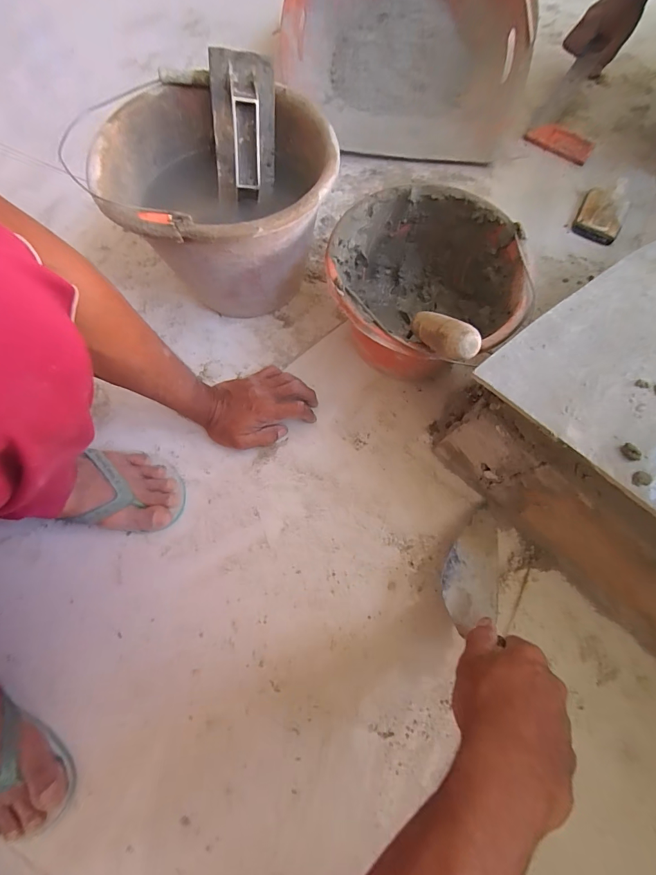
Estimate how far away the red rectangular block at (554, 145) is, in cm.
69.6
